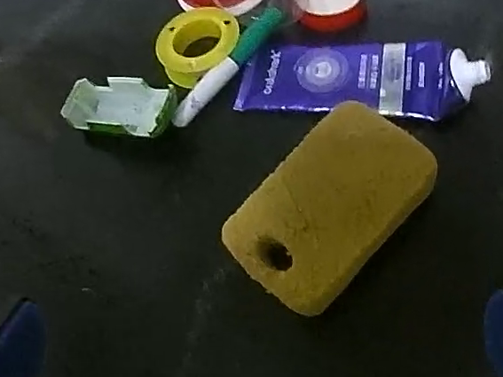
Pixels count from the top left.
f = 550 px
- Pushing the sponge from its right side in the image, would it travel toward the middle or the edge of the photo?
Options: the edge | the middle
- the middle
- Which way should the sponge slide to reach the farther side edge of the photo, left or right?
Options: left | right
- left
